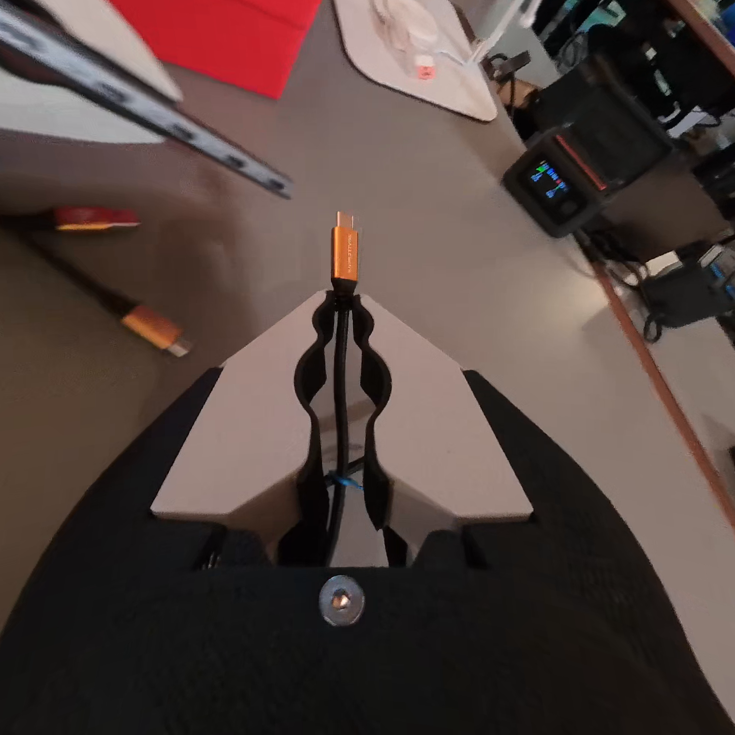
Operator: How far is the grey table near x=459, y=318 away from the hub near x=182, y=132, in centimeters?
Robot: 18.4cm
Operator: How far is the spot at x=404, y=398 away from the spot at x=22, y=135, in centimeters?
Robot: 21.3cm
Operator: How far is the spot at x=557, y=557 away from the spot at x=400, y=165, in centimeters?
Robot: 28.3cm
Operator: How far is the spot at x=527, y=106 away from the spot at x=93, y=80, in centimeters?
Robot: 54.1cm
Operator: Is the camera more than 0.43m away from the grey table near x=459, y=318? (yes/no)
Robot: no
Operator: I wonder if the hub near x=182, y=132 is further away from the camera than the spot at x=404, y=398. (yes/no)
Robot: yes
